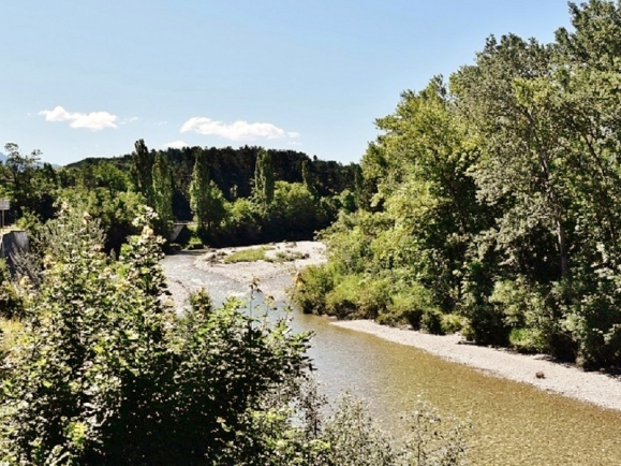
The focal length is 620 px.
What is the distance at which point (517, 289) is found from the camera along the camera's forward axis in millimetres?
26947

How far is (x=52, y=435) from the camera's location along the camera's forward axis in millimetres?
5665

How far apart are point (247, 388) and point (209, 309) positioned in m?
2.20

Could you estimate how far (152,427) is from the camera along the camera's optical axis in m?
5.75

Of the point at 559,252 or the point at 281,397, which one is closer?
the point at 281,397

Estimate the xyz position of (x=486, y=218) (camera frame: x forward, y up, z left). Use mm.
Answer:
(31572, 733, -8906)

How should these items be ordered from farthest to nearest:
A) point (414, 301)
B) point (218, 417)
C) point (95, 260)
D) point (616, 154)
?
point (414, 301) → point (616, 154) → point (95, 260) → point (218, 417)

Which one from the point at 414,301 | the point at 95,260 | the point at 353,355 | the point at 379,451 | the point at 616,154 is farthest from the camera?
the point at 414,301

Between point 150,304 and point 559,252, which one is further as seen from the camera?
point 559,252

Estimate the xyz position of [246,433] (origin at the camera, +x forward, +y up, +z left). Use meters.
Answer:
(6.30, -2.03, 0.65)

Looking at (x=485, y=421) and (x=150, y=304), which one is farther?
(x=485, y=421)

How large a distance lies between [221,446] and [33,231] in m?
37.5

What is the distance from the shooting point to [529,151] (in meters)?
25.5

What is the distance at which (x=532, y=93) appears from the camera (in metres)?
24.6

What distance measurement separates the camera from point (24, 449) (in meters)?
5.51

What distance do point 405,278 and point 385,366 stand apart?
1178cm

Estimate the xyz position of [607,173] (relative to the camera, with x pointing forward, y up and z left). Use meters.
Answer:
(23.03, 2.19, -10.95)

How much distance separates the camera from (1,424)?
227 inches

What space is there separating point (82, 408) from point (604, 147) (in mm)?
22280

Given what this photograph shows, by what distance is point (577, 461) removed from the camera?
15014 mm

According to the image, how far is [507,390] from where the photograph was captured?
21512 millimetres

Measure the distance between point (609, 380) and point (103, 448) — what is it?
67.7 feet

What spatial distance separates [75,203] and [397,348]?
30038mm
